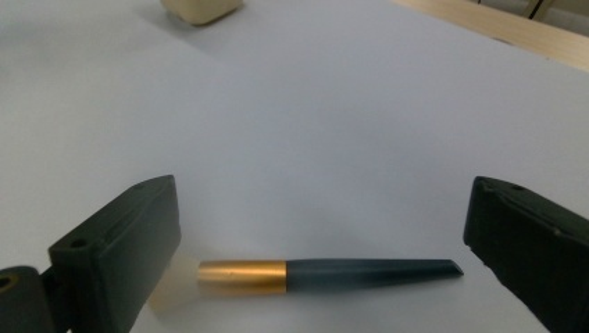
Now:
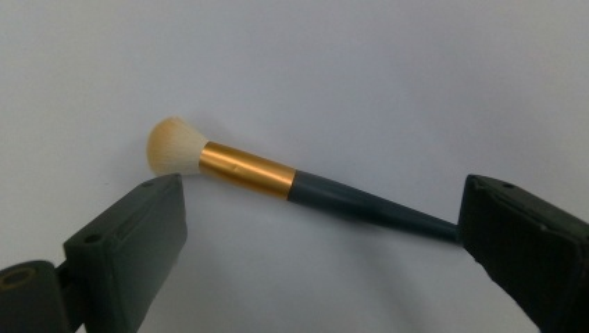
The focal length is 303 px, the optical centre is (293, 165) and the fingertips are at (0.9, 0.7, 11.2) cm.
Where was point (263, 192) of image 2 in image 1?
[262, 291]
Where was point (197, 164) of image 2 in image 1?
[196, 284]
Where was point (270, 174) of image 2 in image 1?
[263, 271]
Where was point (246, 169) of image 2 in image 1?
[241, 274]
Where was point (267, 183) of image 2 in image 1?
[263, 281]
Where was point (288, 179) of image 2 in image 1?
[281, 270]
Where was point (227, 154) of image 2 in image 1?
[220, 266]
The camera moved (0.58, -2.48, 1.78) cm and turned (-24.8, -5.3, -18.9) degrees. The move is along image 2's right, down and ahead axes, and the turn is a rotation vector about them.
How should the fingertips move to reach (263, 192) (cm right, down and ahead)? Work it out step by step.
In image 1: (262, 291)
Lens distortion: small
With the camera's turn undone = (262, 291) rotated by (24.8, 5.3, 18.9) degrees = (276, 144)
Parallax in y = 144 - 192 = -48 px
Pixels from centre = 144 - 165 = -21 px
Depth = (focal length * move down - pixels from centre * move ahead) / parallax = (303 * (-2.48) - (-21) * 1.78) / (-48) = (-751.44 - (-37.38)) / (-48) = -714.06 / (-48) = 14.9 cm
Right of the camera = (x - centre x) * depth / focal length = (263 - 293) * 14.9 / 303 = -1.5 cm
Down from the camera = (y - centre y) * depth / focal length = (192 - 165) * 14.9 / 303 = 1.3 cm
Offset = (right, down, depth) - fingertips = (-1.5, 1.3, 14.9) - (0.9, 0.7, 11.2) = (-2.4, 0.6, 3.7) cm
Between the fingers? no
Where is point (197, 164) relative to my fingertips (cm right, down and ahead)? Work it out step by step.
In image 1: (196, 284)
Lens distortion: small
With the camera's turn undone = (196, 284) rotated by (24.8, 5.3, 18.9) degrees = (220, 118)
Parallax in y = 118 - 164 = -46 px
Pixels from centre = 118 - 165 = -47 px
Depth = (focal length * move down - pixels from centre * move ahead) / parallax = (303 * (-2.48) - (-47) * 1.78) / (-46) = (-751.44 - (-83.66)) / (-46) = -667.78 / (-46) = 14.5 cm
Right of the camera = (x - centre x) * depth / focal length = (197 - 293) * 14.5 / 303 = -4.6 cm
Down from the camera = (y - centre y) * depth / focal length = (164 - 165) * 14.5 / 303 = 0.0 cm
Offset = (right, down, depth) - fingertips = (-4.6, 0.0, 14.5) - (0.9, 0.7, 11.2) = (-5.5, -0.7, 3.3) cm
Between the fingers? no
